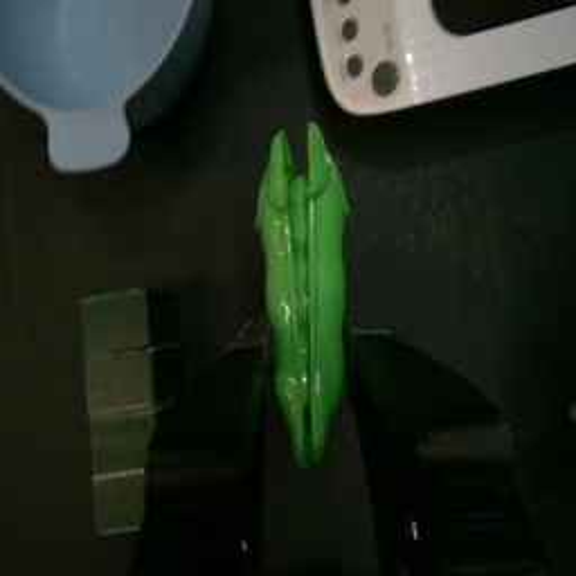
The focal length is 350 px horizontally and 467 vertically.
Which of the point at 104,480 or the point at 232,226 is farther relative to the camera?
the point at 232,226

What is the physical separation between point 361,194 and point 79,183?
157 mm

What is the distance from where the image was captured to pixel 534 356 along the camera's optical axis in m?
0.18

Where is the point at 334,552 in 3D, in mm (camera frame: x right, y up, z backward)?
(23, -103, -180)

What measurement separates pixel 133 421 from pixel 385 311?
0.13 metres

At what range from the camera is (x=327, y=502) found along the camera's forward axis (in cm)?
18.2

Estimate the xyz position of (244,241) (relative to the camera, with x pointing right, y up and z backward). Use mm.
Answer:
(-25, 18, -191)

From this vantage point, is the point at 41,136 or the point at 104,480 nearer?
the point at 104,480

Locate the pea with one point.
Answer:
(298, 282)

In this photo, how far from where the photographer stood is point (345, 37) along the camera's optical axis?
17.4 cm

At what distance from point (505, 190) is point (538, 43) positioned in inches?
2.02

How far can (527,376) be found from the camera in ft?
0.58

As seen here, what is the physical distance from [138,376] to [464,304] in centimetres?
16.2

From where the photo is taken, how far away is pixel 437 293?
183mm

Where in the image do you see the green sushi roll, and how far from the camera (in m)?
(122, 408), 0.159 m

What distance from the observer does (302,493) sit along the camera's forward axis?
0.18 meters

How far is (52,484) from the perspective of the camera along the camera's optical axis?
191 mm

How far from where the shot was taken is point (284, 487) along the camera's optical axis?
184 millimetres
